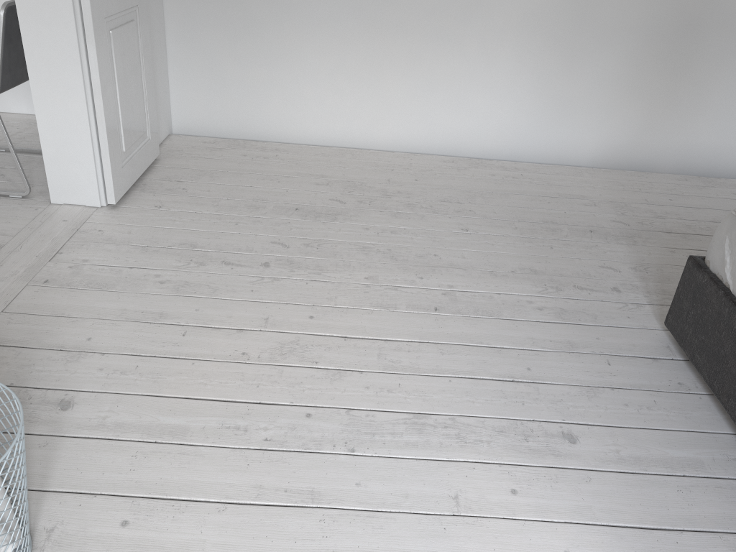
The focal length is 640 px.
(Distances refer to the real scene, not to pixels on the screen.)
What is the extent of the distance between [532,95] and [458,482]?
106 inches

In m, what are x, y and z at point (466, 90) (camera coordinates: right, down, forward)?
(0.57, -1.05, 3.66)

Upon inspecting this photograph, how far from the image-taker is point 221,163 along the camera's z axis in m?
3.38

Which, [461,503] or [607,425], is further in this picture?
[607,425]

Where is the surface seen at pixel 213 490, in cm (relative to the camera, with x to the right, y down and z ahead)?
(-37, 52, 151)

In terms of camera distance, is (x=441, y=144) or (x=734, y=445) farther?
(x=441, y=144)

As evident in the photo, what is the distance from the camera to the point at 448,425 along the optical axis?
1.77 meters

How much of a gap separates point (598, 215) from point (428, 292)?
1264 mm

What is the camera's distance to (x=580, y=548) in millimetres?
1457

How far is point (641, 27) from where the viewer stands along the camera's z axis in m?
3.48

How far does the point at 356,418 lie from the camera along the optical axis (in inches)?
69.6

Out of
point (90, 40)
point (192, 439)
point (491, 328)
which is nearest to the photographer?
point (192, 439)

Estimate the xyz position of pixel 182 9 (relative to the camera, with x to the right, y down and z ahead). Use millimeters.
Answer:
(-1003, -1431, 3454)

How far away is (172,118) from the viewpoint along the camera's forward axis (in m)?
3.75

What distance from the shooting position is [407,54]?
3.56 metres

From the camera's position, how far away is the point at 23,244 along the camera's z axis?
8.05 feet

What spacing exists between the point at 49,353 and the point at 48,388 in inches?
6.5

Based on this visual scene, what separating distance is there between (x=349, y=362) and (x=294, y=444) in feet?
1.28

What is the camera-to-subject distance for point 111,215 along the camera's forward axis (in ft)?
9.00

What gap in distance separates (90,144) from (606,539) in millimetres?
2376

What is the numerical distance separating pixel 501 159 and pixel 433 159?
1.49 ft

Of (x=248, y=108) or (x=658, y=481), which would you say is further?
(x=248, y=108)

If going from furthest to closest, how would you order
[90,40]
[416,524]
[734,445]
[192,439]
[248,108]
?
[248,108] > [90,40] > [734,445] > [192,439] > [416,524]
